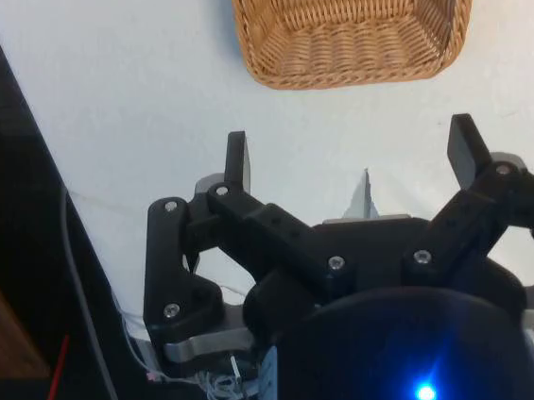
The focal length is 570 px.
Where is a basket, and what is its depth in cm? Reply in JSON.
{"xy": [313, 32], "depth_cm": 56.2}
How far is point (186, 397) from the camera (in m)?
1.129
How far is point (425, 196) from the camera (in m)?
0.741
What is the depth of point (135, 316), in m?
0.946
